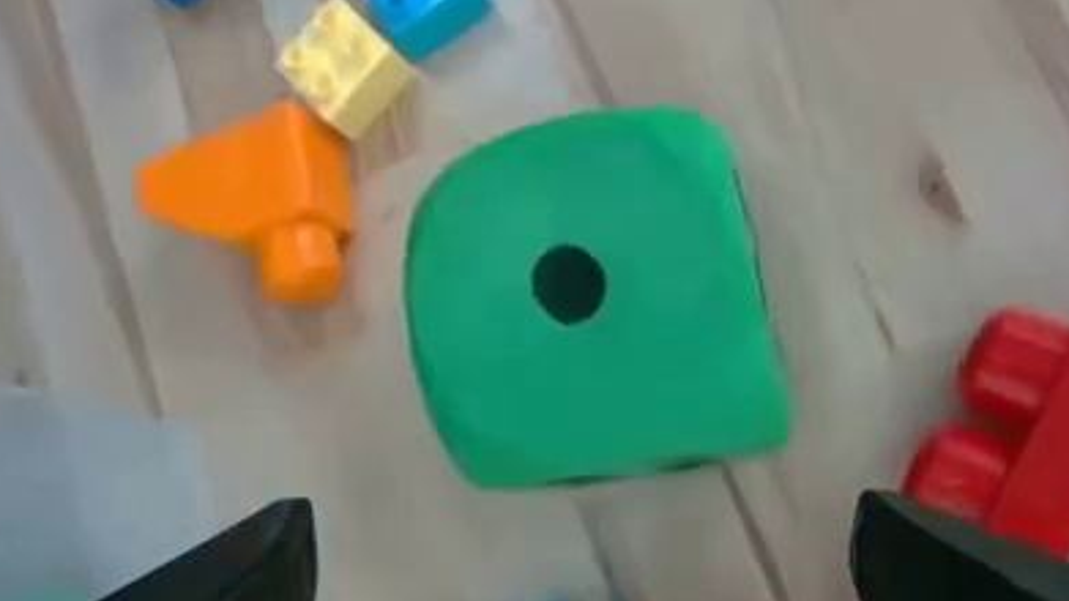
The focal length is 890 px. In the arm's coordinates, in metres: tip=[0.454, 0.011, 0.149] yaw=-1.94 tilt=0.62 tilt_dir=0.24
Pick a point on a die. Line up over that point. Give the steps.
Die: at (594, 318)
Where the gripper would land: (765, 531)
Gap right in the image ≈ -0.023 m
Gap up in the image ≈ 0.045 m
Image right, in the arm's axes = (cos(yaw), sin(yaw)) = (cos(-1.94), sin(-1.94)) = (-0.361, -0.933)
Image up, in the arm's axes = (-sin(yaw), cos(yaw)) = (0.933, -0.361)
Move = gap right × image right + gap up × image up = -0.023 × (-0.361, -0.933) + 0.045 × (0.933, -0.361) = (0.050, 0.005) m
Target = tip + move = (0.454, 0.011) + (0.050, 0.005) = (0.504, 0.016) m
Distance to move = √(0.050² + 0.005²) = 0.050 m
Lined up to begin with (within 0.02 m)? 0.050 ≥ 0.02, so no
